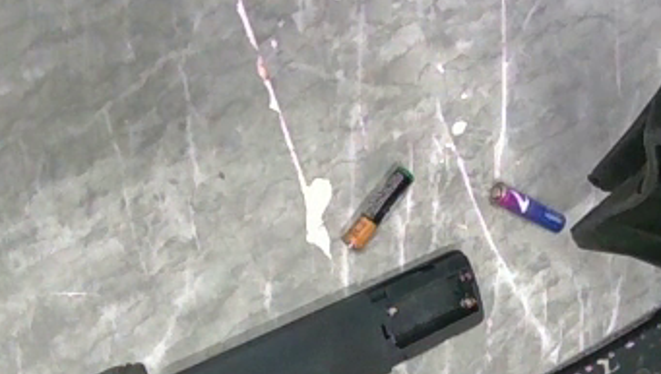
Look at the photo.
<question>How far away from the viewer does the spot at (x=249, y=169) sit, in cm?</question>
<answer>35.3 centimeters</answer>
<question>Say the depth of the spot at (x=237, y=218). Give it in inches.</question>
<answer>13.8 inches</answer>
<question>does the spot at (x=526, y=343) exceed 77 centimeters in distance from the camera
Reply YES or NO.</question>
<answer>NO</answer>
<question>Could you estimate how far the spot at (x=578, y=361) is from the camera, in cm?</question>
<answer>43.2 centimeters</answer>
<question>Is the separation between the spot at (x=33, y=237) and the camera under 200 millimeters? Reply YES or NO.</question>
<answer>NO</answer>
